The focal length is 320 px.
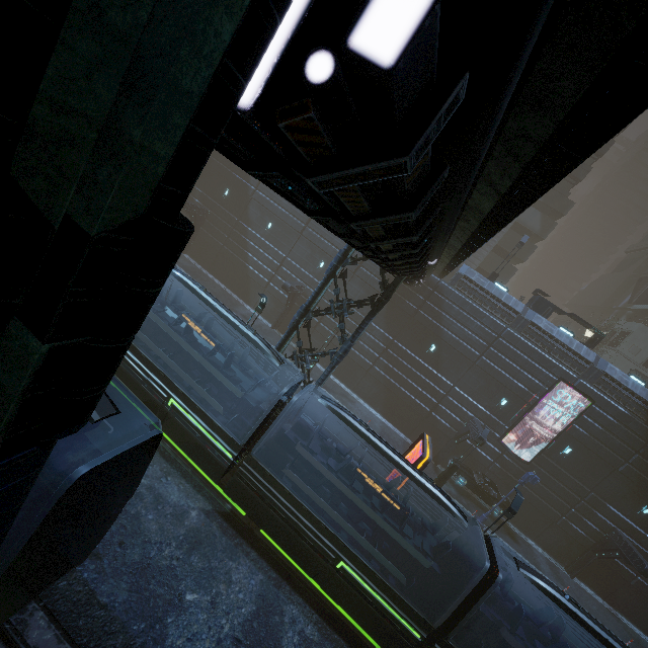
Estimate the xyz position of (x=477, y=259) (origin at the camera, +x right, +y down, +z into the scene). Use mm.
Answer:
(16452, -6896, 34750)

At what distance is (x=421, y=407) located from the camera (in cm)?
2678

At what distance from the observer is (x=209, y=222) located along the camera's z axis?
31172 millimetres

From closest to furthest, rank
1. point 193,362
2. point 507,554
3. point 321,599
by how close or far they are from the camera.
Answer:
1. point 321,599
2. point 193,362
3. point 507,554

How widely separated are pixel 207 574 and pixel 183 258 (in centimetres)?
2648

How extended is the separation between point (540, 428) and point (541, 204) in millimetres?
24994

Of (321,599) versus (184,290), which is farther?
(184,290)

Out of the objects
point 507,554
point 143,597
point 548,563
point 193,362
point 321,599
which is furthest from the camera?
point 548,563

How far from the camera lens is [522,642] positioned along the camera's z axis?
33.5 feet

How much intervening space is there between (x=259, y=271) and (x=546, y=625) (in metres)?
27.8

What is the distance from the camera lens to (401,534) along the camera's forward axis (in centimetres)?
1102

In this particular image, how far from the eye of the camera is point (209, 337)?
1185 centimetres

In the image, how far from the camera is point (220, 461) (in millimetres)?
11953

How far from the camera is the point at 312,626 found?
11.3m

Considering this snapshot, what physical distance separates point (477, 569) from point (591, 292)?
6158 cm

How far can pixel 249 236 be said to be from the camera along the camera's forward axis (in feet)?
98.5

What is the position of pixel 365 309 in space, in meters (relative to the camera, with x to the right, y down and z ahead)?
(3.50, -1.25, 27.69)

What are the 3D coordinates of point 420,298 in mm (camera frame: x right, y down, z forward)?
(7792, -2081, 26109)

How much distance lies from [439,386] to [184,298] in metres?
21.0

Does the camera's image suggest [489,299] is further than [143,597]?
Yes

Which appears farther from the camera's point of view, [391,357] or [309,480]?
[391,357]

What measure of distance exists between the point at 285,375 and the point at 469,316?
586 inches

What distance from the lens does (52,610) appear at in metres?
7.91
